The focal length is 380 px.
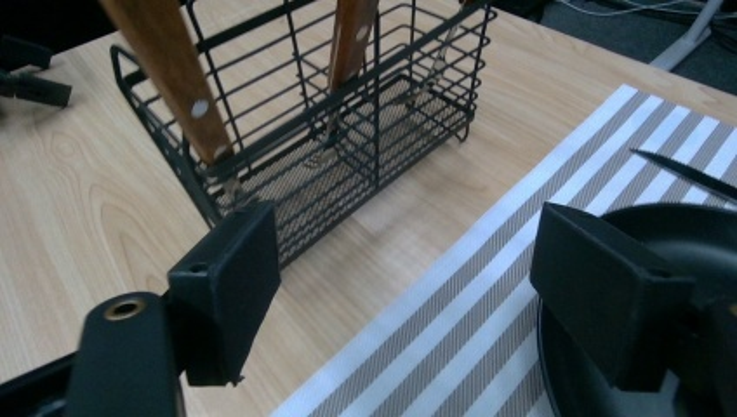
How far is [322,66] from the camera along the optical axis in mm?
406

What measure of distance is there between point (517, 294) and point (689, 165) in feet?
0.626

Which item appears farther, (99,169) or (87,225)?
(99,169)

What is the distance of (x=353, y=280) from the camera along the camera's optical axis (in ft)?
0.820

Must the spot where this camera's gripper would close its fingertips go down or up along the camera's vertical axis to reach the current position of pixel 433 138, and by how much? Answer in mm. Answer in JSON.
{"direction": "up", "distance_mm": 60}

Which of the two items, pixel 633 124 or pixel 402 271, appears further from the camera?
pixel 633 124

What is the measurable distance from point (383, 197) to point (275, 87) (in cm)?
18.2

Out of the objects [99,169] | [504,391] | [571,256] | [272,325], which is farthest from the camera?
[99,169]

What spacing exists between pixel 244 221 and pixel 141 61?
5.4cm

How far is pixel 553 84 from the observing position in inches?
14.47

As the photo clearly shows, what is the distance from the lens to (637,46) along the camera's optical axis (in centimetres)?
145.3

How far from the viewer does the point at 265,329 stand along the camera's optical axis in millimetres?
233

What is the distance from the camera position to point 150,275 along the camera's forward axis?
0.259 metres

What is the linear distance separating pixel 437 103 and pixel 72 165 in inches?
12.90

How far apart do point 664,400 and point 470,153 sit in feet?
0.660

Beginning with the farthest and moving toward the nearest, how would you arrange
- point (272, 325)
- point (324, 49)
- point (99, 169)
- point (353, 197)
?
point (324, 49)
point (99, 169)
point (353, 197)
point (272, 325)

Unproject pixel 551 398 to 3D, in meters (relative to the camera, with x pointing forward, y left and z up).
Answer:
(0.178, -0.087, -0.091)

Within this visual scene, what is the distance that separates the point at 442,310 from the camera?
9.21 inches

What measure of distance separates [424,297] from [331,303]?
0.060 meters

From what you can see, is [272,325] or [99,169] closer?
[272,325]

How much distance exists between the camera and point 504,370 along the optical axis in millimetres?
211

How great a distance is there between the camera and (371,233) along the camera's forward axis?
271 millimetres

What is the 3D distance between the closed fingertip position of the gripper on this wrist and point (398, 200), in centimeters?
17.7

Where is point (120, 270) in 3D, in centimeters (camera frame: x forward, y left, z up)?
(26.3, 17.3, -4.4)

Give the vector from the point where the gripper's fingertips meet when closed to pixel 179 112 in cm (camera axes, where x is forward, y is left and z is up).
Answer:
(0.6, 6.8, 3.7)

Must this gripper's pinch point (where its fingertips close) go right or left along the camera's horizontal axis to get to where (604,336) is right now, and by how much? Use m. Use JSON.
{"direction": "right", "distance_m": 0.038}

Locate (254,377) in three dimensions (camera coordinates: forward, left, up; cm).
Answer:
(21.5, 6.5, -9.7)
